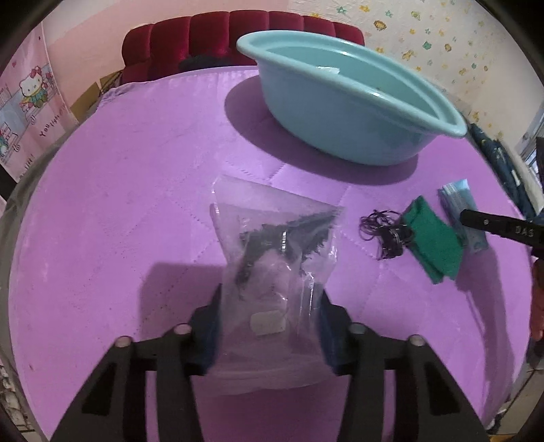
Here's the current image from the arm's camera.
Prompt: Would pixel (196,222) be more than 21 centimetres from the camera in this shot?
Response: No

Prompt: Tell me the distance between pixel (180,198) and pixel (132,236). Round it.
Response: 5 centimetres

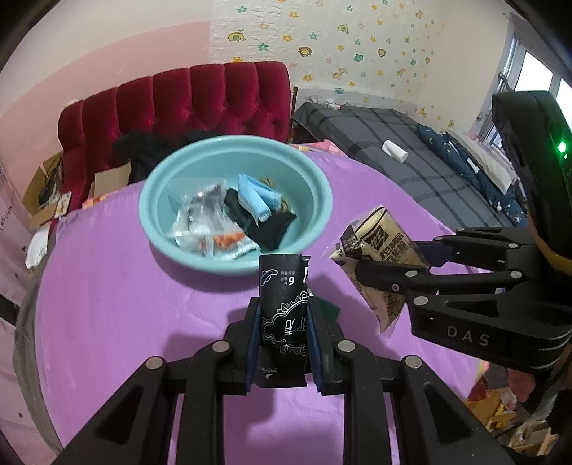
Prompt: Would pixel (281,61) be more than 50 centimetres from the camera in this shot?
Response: Yes

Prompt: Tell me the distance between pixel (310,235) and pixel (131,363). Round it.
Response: 29 centimetres

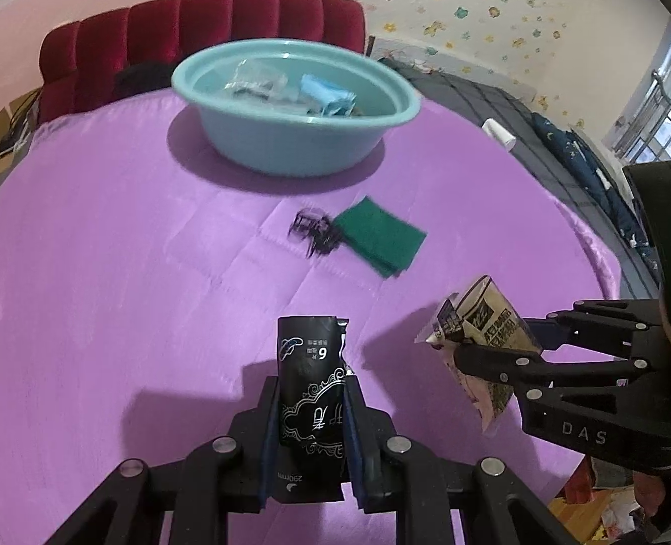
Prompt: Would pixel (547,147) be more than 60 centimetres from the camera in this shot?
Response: Yes

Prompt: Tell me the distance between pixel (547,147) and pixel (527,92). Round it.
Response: 75 centimetres

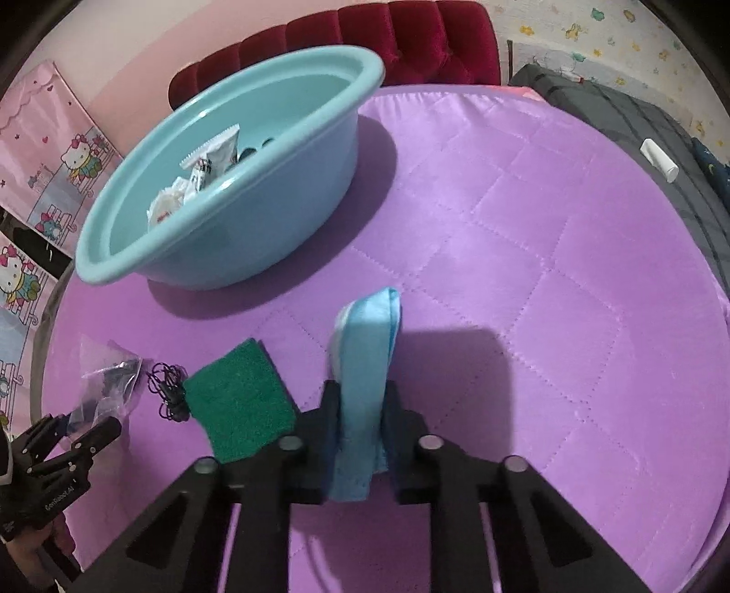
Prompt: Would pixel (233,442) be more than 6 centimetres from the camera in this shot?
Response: Yes

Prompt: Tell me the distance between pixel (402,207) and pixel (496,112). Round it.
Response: 18 centimetres

